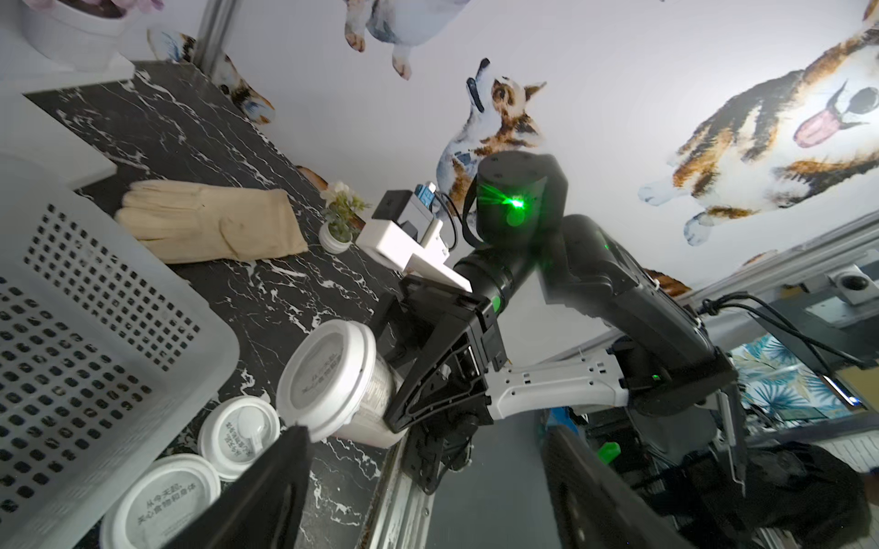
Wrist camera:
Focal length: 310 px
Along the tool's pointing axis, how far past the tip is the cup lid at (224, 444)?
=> Around 12.5 cm to go.
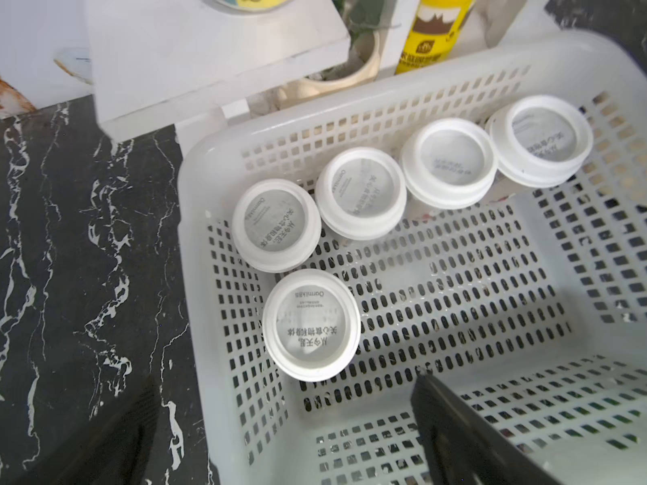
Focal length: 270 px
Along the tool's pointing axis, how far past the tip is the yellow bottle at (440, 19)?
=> Around 24.0 cm to go.
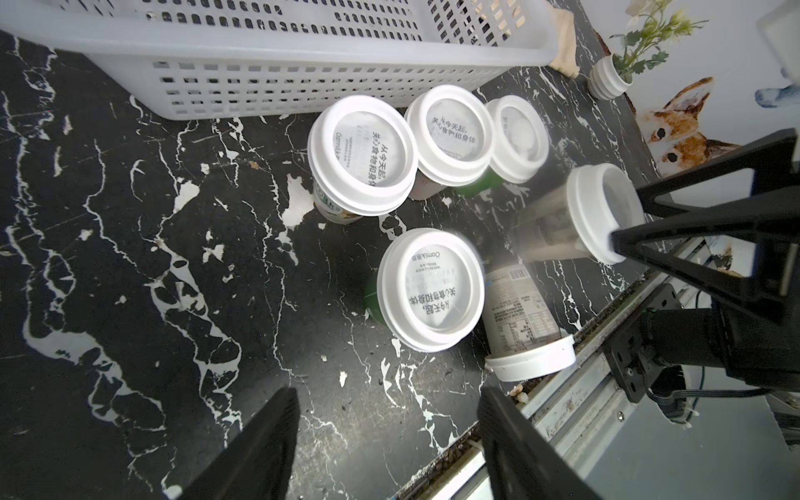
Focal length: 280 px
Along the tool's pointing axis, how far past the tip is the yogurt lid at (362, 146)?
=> Around 12.3 cm to go.
